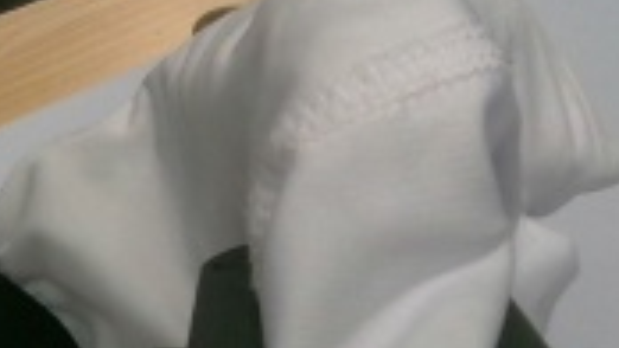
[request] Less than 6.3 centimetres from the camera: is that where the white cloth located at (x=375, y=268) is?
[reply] no
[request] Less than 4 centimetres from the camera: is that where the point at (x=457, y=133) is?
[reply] no
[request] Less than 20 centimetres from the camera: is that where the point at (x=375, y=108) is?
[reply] yes
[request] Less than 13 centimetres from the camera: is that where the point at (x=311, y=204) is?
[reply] yes
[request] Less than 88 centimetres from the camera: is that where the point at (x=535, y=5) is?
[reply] yes
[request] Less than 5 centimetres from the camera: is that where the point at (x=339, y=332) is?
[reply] no
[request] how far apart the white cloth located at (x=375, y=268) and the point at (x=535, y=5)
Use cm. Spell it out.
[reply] thirty-eight centimetres
